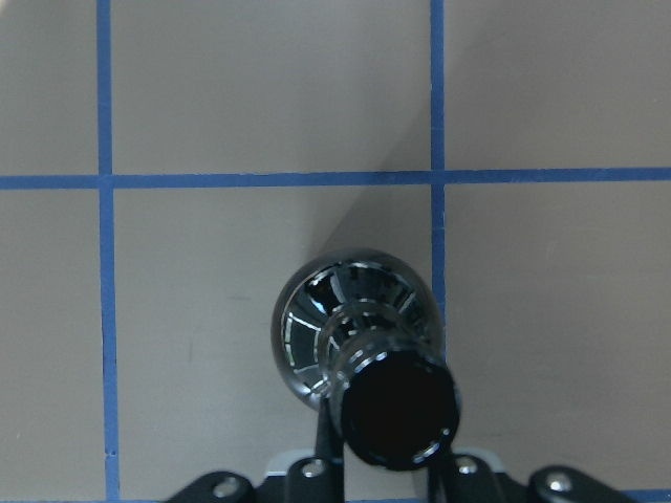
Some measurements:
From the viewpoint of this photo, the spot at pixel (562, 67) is 35 centimeters away.
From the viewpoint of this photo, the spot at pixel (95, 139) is 35 centimeters away.
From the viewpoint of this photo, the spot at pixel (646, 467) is 36 centimeters away.
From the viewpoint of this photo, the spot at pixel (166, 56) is 35 centimeters away.
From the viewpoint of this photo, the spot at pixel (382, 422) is 12 centimeters away.
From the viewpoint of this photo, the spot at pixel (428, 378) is 12 centimeters away.
